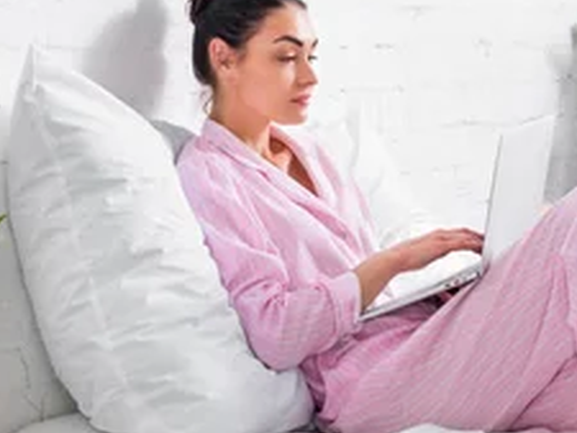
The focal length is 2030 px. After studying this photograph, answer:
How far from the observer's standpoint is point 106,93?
2.92m

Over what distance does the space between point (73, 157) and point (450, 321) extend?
59cm

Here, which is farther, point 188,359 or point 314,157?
point 314,157

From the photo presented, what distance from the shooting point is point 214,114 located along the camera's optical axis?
3.20m

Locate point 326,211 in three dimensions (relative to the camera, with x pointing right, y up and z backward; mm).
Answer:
(60, 8, -3146)

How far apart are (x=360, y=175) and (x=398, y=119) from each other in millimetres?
496

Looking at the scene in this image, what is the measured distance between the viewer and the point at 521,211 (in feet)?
9.73

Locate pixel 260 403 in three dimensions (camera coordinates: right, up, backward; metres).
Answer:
(-0.04, -0.26, -2.83)

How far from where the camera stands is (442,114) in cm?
410

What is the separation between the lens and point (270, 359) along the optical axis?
2893 mm

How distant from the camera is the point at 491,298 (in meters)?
2.86

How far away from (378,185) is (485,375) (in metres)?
0.71

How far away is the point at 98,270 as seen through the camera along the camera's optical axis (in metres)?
2.81

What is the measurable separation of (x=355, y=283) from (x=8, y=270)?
49 centimetres

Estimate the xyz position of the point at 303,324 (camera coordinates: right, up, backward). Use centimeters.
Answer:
(2, -15, -287)

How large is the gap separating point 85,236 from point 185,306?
0.17 m

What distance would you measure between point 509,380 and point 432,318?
0.52 ft

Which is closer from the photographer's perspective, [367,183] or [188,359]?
[188,359]

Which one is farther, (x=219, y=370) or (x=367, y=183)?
(x=367, y=183)

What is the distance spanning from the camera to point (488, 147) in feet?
14.1

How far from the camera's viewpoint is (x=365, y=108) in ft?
12.3
